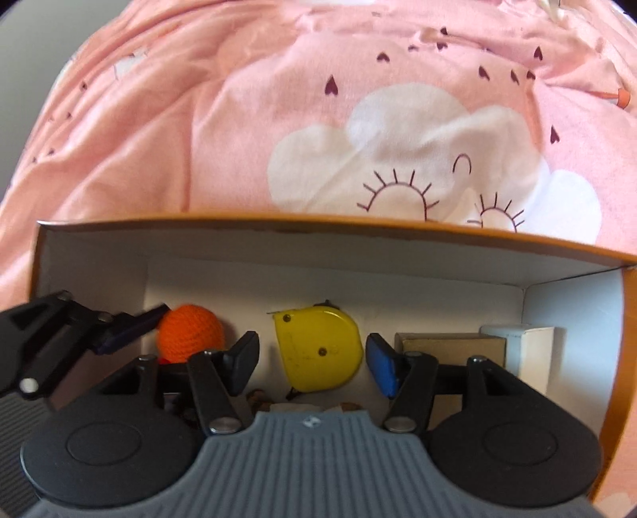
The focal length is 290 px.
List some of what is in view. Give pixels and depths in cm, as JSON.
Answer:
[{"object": "pink duvet", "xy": [279, 100], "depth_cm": 18.7}, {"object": "box", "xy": [358, 225], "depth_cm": 8.5}, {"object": "yellow tape measure", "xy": [319, 351], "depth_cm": 17.6}, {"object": "brown carton", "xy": [450, 345], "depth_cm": 13.8}, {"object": "white carton", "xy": [526, 351], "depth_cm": 11.6}]

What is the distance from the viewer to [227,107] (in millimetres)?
196

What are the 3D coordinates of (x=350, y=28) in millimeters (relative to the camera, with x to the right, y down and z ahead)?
(33, -229, 210)

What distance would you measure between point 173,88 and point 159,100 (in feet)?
0.055

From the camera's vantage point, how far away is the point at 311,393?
7.19 inches

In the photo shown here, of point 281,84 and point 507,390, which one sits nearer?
point 507,390

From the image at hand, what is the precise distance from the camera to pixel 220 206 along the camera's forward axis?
7.95 inches

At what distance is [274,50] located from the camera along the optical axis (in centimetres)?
21.8

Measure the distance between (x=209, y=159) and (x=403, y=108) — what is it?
14.2cm

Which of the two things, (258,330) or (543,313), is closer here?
(543,313)

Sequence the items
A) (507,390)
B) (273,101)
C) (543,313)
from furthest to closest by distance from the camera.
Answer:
(273,101) > (543,313) > (507,390)

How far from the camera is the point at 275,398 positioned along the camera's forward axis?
189mm

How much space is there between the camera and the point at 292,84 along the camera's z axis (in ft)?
0.602

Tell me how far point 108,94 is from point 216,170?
16.4 centimetres

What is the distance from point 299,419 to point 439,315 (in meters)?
0.140

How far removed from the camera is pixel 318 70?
17.9cm

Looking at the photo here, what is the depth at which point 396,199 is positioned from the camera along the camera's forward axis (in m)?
0.184

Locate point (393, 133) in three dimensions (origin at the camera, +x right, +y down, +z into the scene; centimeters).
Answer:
(5.0, -8.9, 17.4)
